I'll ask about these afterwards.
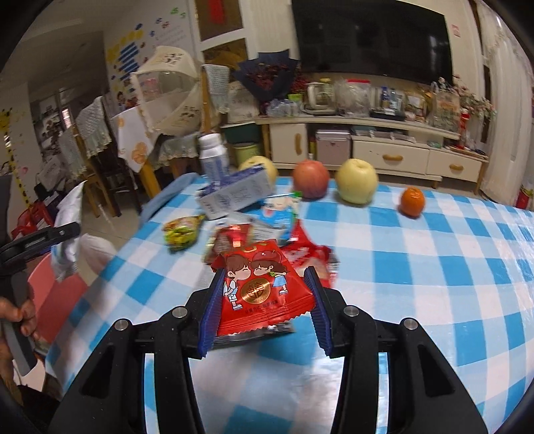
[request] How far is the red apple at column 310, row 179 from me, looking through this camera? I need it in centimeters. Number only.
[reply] 35.6
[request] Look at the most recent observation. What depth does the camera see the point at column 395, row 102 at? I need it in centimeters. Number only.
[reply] 106.0
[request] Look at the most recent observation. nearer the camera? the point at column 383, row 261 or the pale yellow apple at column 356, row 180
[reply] point at column 383, row 261
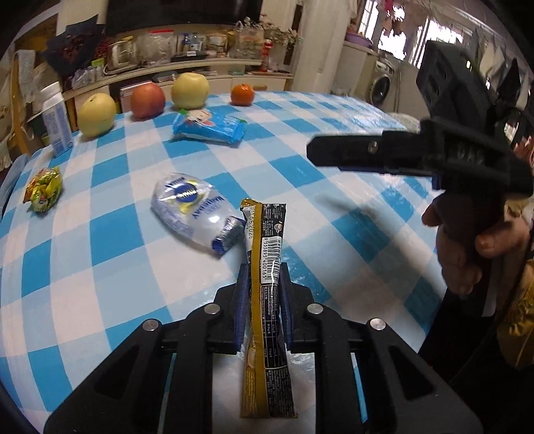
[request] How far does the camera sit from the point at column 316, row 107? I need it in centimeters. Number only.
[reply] 47.4
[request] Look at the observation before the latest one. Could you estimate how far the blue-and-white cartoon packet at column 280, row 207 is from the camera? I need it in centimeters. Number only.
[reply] 32.8
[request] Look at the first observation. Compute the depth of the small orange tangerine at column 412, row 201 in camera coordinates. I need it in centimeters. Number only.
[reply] 28.8
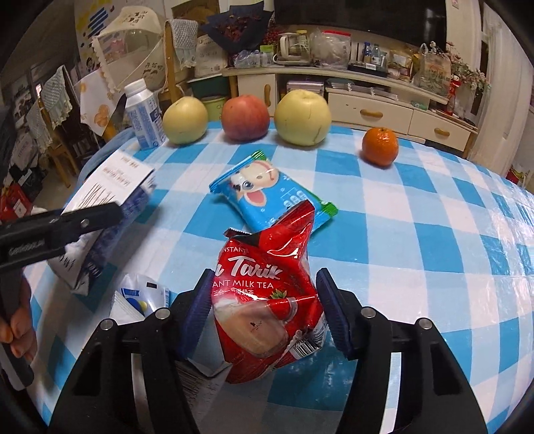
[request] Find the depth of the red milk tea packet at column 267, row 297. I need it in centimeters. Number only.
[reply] 9.7
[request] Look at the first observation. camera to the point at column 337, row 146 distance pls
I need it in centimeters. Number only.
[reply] 118.9
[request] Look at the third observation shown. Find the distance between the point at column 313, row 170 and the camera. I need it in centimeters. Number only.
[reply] 23.5
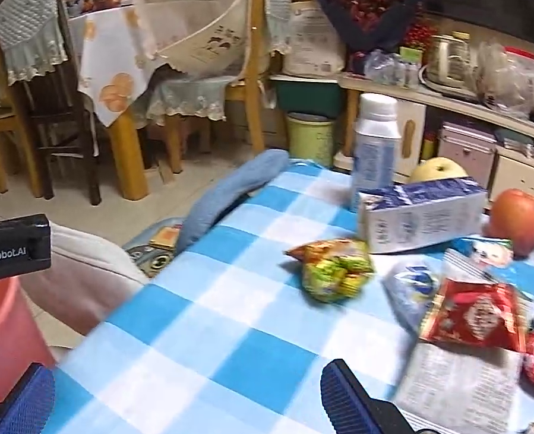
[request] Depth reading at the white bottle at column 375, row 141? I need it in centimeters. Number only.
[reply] 37.8
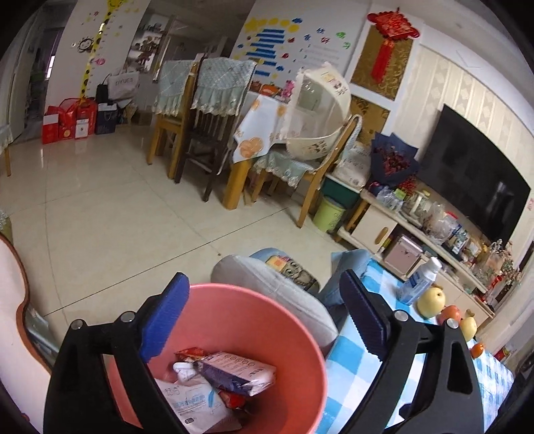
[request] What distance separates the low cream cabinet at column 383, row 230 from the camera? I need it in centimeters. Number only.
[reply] 127.5
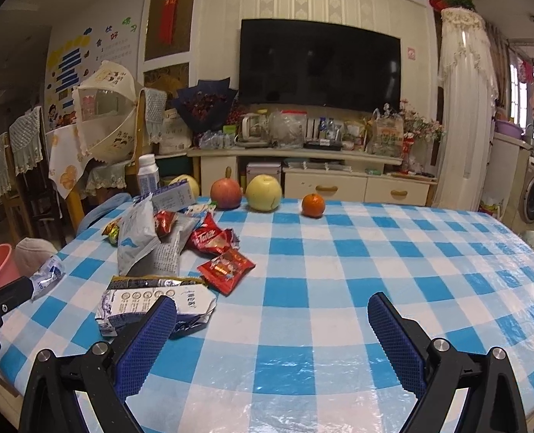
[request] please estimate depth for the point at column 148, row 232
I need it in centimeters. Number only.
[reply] 29.9
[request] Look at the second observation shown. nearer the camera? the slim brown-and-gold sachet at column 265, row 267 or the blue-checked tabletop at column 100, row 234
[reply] slim brown-and-gold sachet
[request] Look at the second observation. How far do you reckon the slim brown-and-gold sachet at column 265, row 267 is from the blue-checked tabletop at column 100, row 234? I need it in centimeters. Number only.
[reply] 15.7
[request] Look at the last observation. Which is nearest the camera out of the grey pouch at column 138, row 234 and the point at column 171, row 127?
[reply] grey pouch at column 138, row 234
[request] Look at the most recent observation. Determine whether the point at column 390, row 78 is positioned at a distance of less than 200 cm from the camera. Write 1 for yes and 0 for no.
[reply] 1
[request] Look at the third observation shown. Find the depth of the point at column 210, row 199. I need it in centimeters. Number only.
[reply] 21.2
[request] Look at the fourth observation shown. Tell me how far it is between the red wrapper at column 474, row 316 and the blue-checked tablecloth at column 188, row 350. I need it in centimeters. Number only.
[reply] 20.3
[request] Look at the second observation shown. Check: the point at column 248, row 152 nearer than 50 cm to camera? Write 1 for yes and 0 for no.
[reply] 1
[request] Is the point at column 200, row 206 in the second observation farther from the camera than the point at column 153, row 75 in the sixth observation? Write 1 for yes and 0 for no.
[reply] 0
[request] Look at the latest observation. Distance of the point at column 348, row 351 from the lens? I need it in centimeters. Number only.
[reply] 20.0
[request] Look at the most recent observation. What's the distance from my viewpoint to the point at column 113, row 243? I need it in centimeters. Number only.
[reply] 38.1
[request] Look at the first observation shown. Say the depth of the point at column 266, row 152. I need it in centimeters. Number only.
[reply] 144.3
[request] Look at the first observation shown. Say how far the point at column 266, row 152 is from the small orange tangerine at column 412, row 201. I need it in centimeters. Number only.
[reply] 127.1
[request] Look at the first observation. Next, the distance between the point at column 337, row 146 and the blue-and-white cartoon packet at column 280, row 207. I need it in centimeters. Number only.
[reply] 105.5
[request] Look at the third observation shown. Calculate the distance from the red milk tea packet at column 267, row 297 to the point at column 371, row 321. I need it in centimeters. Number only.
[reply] 5.1
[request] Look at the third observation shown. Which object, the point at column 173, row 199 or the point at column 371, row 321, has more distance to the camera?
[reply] point at column 173, row 199
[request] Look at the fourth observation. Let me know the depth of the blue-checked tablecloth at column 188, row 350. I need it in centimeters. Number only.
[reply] 24.7
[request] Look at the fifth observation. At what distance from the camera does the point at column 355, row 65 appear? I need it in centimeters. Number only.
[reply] 128.6
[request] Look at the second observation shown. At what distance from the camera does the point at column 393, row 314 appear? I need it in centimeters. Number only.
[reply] 14.1
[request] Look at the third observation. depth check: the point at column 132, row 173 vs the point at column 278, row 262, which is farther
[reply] point at column 132, row 173
